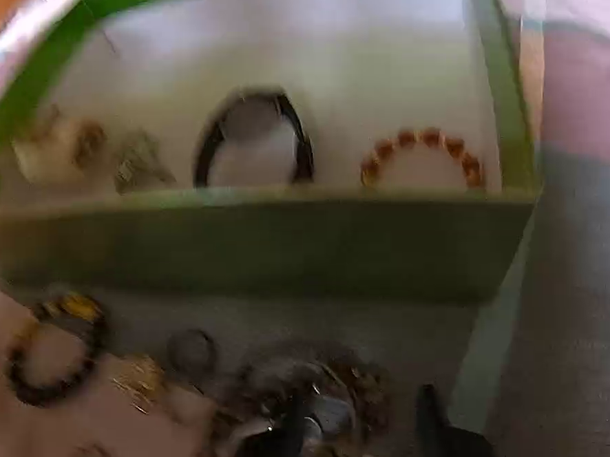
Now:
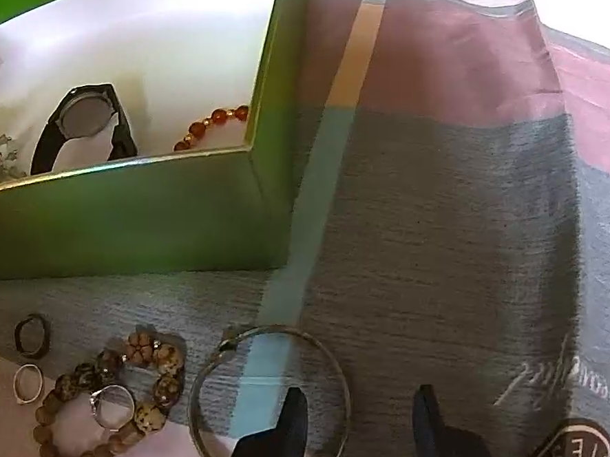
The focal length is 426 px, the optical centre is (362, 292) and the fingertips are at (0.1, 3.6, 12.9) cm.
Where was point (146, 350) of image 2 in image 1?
[341, 379]
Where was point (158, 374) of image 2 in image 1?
[359, 404]
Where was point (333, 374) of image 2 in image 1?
[537, 413]
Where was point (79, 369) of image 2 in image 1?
[259, 395]
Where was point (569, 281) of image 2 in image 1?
out of view
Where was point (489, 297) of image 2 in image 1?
out of view
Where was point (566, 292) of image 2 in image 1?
out of view
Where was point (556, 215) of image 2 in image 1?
out of view
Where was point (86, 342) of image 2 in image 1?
[261, 365]
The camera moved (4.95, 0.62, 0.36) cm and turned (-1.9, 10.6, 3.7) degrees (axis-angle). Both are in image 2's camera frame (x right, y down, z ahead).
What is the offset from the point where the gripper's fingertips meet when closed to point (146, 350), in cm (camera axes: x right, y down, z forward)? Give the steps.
Match in image 1: (341, 379)
Lens distortion: too large to triangulate
Depth by eye ≈ 14.7 cm
Right of the camera ≈ -8.3 cm
Down from the camera ≈ 2.2 cm
From the fingertips = (right, down, depth) - fingertips = (-8.3, 2.2, 14.7) - (0.1, 3.6, 12.9) = (-8.4, -1.4, 1.8) cm
Between the fingers? no
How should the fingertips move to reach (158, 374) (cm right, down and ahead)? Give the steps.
Match in image 1: (359, 404)
Lens distortion: too large to triangulate
Depth by eye ≈ 14.7 cm
Right of the camera ≈ -7.8 cm
Down from the camera ≈ 3.1 cm
From the fingertips = (right, down, depth) - fingertips = (-7.8, 3.1, 14.7) - (0.1, 3.6, 12.9) = (-7.9, -0.5, 1.8) cm
Between the fingers? no
